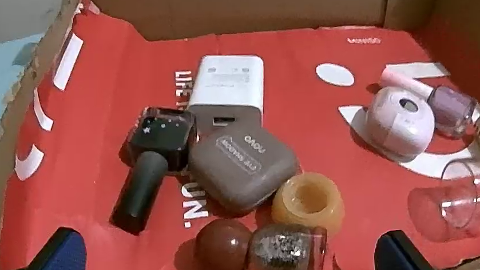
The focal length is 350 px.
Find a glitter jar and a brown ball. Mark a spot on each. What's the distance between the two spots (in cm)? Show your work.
Glitter jar: at (286, 259), depth ≈ 13.1 cm
Brown ball: at (223, 250), depth ≈ 13.7 cm
Offset across the image ≈ 2.5 cm
Depth offset = 13.7 − 13.1 = 0.6 cm
Straight-line distance = √(offset across the image² + depth offset²) = √(2.5² + 0.6²) = 2.6 cm
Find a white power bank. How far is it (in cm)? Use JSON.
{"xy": [229, 90], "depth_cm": 21.1}
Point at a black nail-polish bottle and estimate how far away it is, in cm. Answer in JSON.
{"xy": [154, 162], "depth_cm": 17.8}
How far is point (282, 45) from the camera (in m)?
0.30
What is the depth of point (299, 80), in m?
0.26
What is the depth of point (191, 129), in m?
0.20
